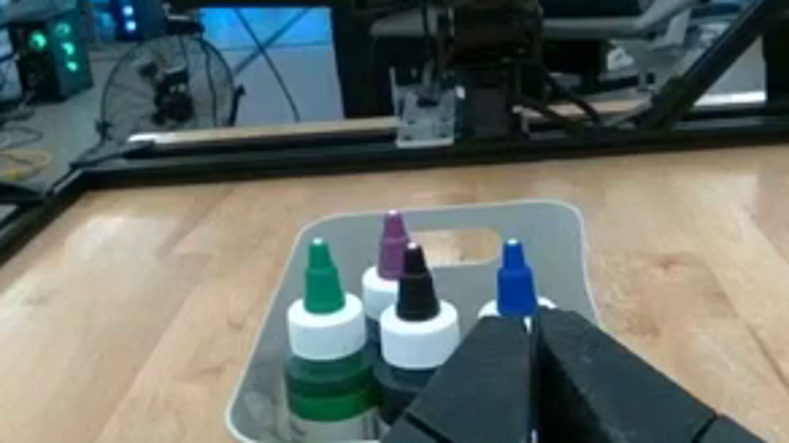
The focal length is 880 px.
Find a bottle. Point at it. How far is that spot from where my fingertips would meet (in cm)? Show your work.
Where the fingertips would meet: at (520, 333), depth ≈ 11.0 cm
Bottle: at (333, 398), depth ≈ 31.0 cm
Forward = object depth - fingertip depth = 31.0 - 11.0 = 20.0 cm
Right of the fingertips ≈ -4.7 cm
Down from the fingertips ≈ 5.8 cm
Total distance = sqrt(forward^2 + right^2 + down^2) = sqrt(20.0^2 + (-4.7)^2 + 5.8^2) = 21.3 cm
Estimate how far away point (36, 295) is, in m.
0.59
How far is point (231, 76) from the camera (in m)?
3.46
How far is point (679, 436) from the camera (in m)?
0.07
